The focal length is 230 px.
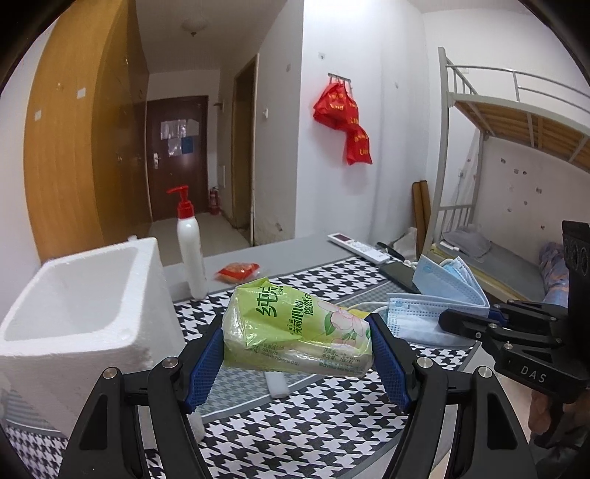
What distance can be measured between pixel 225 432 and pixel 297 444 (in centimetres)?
7.6

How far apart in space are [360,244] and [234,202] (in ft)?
8.00

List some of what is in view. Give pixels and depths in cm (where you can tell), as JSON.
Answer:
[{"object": "white foam box", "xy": [74, 332]}, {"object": "green tissue pack", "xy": [295, 328], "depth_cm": 9.9}, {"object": "masks", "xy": [435, 299], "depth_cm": 16.1}]

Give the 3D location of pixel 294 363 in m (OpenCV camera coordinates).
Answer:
(-0.001, 0.049, 0.095)

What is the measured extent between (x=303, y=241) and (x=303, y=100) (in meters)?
1.06

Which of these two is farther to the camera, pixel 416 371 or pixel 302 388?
pixel 302 388

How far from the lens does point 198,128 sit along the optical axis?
2972 mm

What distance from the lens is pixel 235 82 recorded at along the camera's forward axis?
205.4 centimetres

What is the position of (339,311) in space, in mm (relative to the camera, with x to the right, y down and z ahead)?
(20, 27, 107)

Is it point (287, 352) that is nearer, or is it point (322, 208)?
point (287, 352)

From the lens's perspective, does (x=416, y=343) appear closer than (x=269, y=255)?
Yes

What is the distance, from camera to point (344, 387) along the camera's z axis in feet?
0.77

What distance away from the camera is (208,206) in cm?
360.8

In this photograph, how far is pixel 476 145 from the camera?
145.0 centimetres

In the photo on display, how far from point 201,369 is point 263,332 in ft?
0.11

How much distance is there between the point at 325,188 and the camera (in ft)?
4.96

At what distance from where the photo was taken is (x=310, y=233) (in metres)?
1.60

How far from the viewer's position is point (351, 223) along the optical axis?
1758 mm
